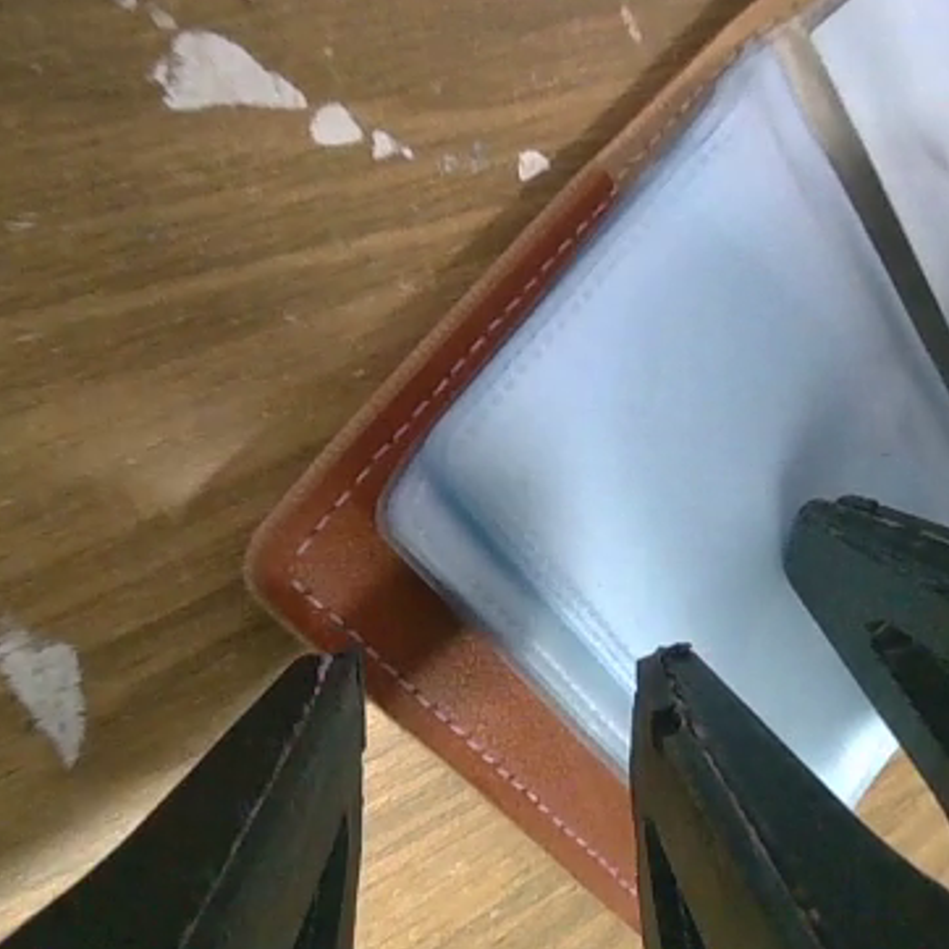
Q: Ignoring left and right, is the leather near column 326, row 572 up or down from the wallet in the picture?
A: down
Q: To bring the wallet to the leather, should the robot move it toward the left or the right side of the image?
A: left
